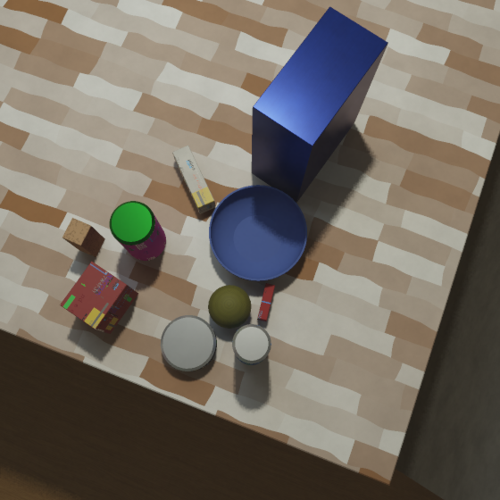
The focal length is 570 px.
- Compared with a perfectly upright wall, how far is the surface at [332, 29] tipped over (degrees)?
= 90
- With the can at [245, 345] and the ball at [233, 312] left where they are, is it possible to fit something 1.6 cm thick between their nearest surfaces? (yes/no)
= no
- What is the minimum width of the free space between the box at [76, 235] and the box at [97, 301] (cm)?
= 3.0
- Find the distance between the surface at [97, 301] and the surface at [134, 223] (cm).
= 12.4
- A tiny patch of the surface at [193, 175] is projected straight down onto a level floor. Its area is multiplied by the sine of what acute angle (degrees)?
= 90
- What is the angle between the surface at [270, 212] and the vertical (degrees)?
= 63
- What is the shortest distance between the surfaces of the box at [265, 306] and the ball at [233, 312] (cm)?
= 1.3
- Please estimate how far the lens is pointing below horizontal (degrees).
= 78
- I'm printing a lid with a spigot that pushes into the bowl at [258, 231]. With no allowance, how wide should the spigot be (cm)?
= 14.9
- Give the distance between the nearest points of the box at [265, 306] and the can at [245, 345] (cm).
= 1.9
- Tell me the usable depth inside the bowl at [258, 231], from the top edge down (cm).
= 4.3
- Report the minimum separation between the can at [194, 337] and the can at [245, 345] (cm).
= 2.7
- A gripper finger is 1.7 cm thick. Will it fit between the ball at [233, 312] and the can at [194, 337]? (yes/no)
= no
